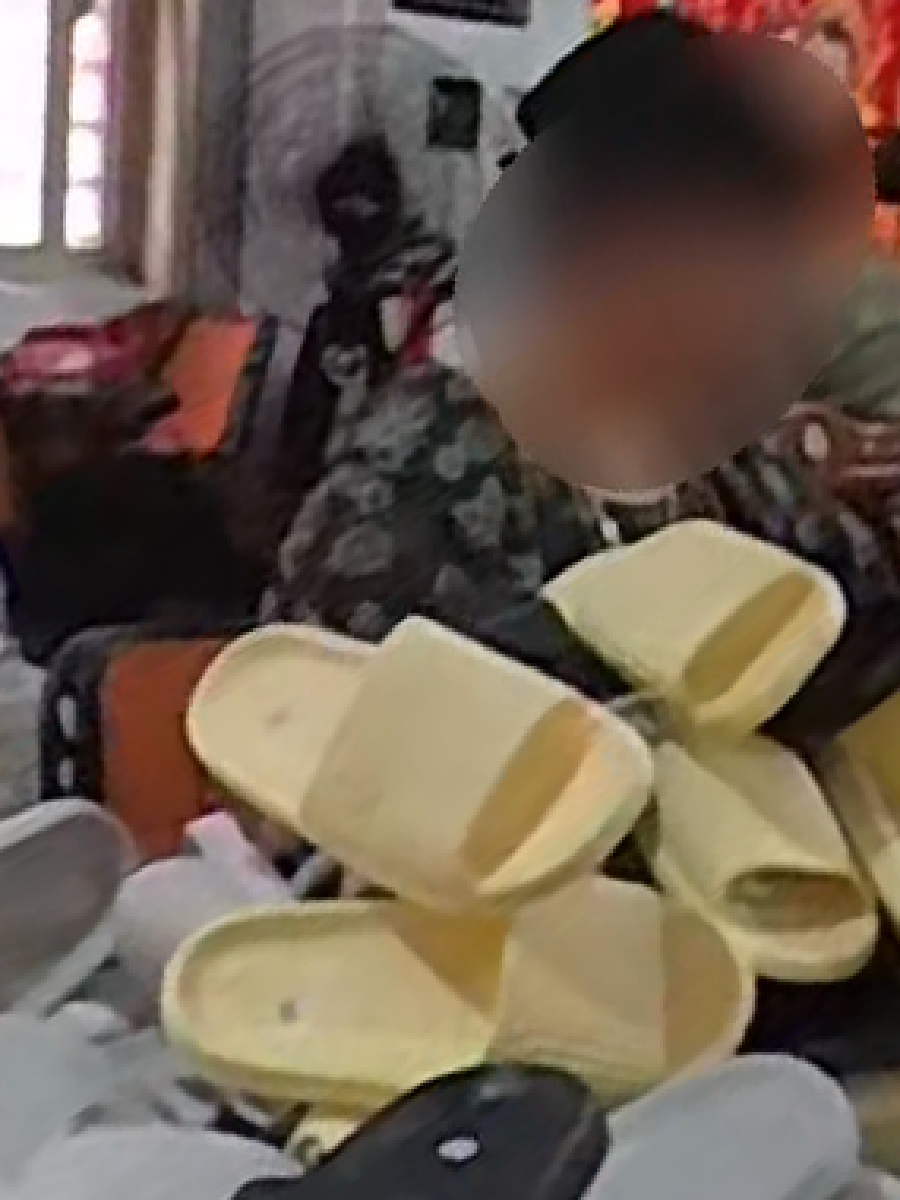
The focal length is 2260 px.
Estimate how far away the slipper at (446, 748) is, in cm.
100.8
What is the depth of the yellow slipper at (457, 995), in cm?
96.4
